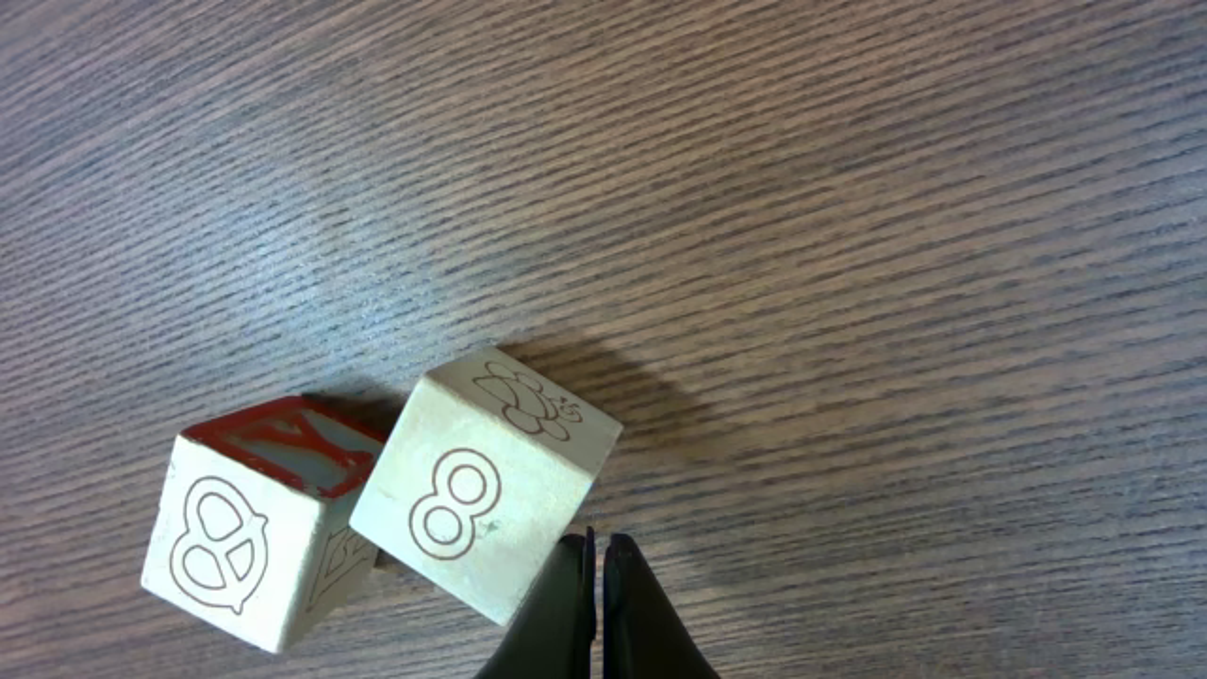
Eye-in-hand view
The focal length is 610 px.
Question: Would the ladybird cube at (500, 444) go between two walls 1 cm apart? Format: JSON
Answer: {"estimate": false}

